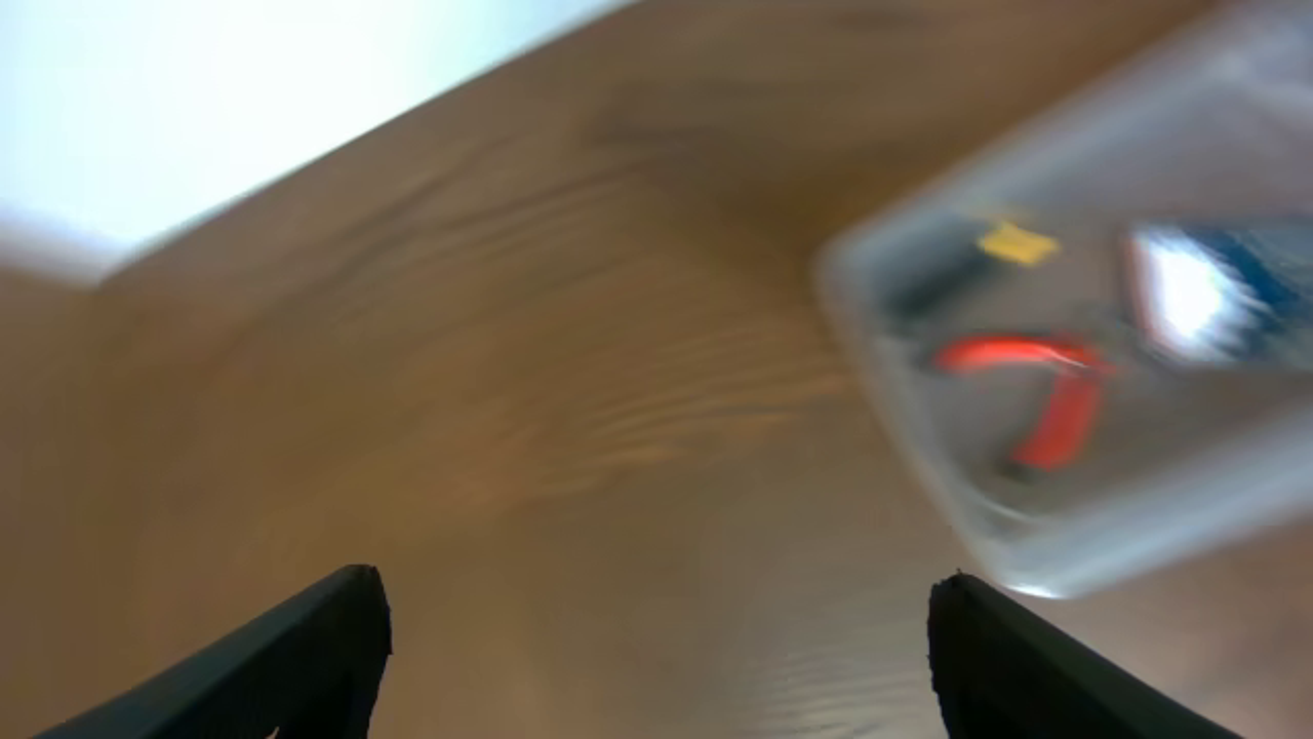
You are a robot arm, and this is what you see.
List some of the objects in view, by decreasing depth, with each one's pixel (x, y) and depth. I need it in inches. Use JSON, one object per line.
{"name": "gray plastic bin", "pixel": [1217, 122], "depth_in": 14.8}
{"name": "red plier", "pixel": [1067, 417], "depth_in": 14.7}

